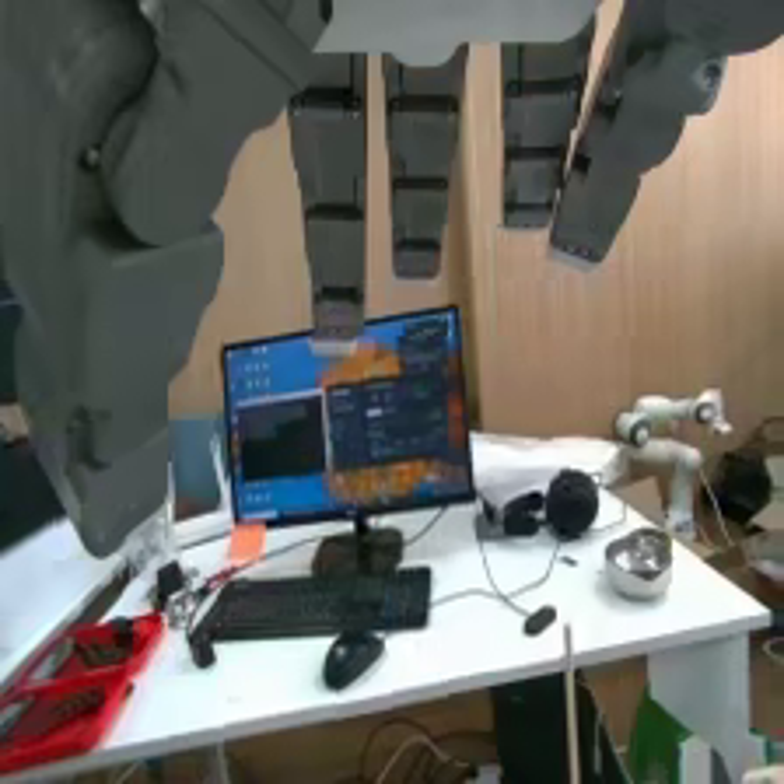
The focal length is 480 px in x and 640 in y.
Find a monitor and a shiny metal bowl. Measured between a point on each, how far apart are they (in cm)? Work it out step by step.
Monitor: at (379, 428), depth: about 104.5 cm
Shiny metal bowl: at (642, 561), depth: about 80.3 cm
Gap in the image plane: about 47.7 cm
Depth gap = 104.5 - 80.3 = 24.2 cm
Distance = sqrt(gap in the image plane^2 + depth gap^2) = sqrt(47.7^2 + 24.2^2) = 53.5 cm
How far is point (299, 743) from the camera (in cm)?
168.3
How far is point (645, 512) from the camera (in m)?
1.996
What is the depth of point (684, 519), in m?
2.518
